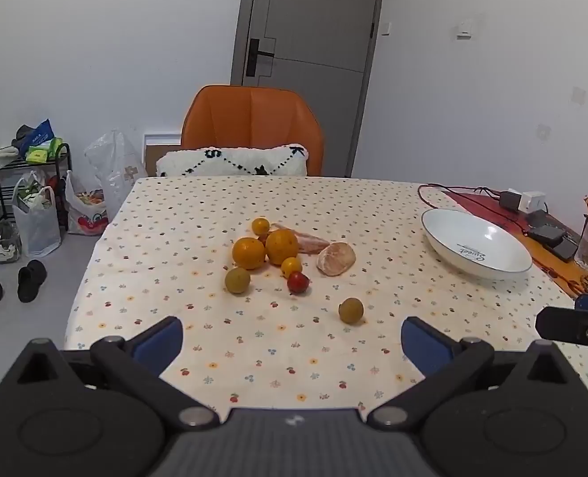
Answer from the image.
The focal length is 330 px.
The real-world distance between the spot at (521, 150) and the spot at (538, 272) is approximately 74.2 cm.
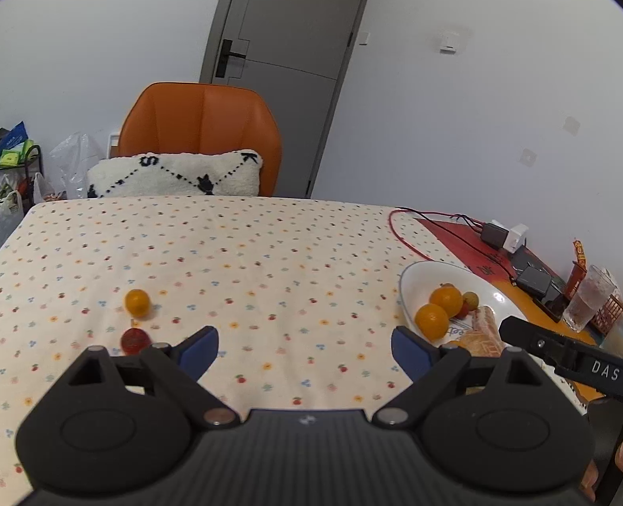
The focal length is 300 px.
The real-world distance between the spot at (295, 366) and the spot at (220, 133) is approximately 76.5 cm.
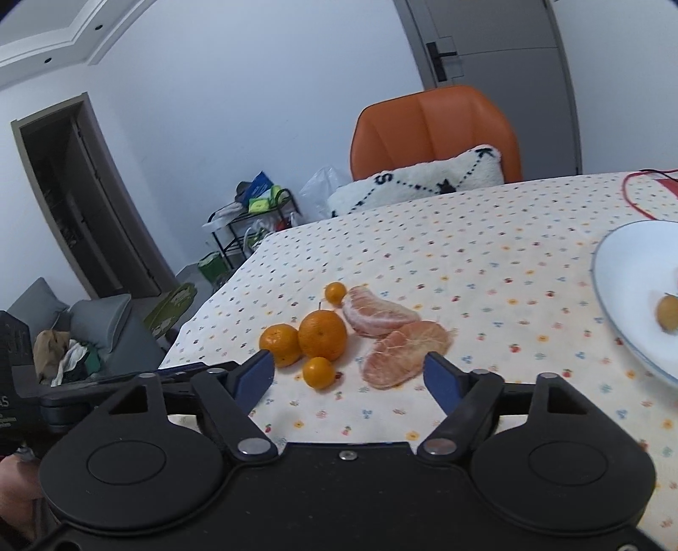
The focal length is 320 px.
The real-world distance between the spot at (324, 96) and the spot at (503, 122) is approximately 126.7 cm.
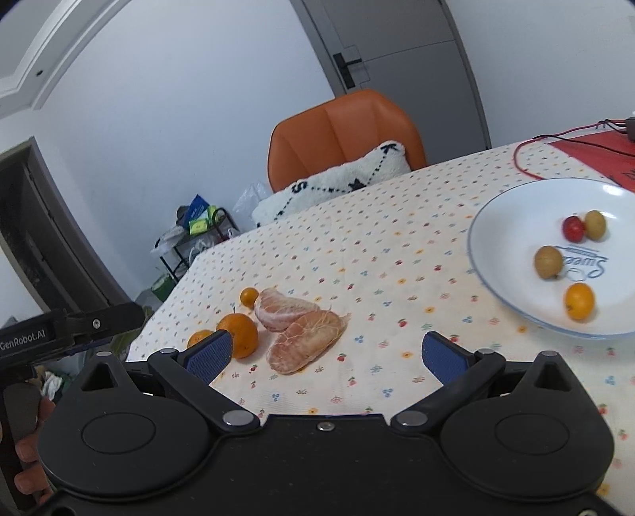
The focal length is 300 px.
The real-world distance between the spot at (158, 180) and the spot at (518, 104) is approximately 236.3 cm.
